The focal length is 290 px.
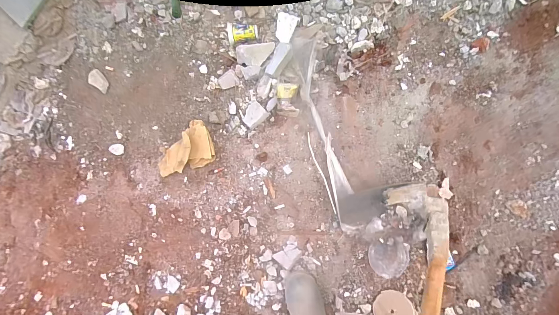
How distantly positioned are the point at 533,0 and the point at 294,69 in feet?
2.31

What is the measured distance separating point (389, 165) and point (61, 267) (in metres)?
1.10

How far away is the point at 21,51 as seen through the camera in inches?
38.98

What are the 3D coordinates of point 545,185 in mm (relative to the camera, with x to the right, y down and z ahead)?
(741, 77, 810)

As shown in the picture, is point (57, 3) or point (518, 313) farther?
point (57, 3)

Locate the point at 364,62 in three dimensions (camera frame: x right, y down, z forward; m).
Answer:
(0.259, -0.291, 0.888)

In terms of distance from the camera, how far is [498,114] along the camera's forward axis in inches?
32.64

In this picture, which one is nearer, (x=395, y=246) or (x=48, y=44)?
(x=395, y=246)

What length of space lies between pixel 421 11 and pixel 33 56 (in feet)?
4.23

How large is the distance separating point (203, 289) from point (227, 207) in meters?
0.26

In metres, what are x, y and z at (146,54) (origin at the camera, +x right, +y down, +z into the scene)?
(-0.455, -0.352, 0.993)

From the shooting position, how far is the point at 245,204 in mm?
888

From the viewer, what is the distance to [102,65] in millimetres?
1012

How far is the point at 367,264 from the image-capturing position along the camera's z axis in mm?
849

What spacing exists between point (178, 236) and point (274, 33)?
718 millimetres

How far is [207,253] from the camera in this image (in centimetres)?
89.7

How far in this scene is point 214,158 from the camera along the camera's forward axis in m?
0.88

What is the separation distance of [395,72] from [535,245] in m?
0.62

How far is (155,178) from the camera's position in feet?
3.07

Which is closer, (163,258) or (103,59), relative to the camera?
(163,258)

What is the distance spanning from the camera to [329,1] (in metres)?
0.89
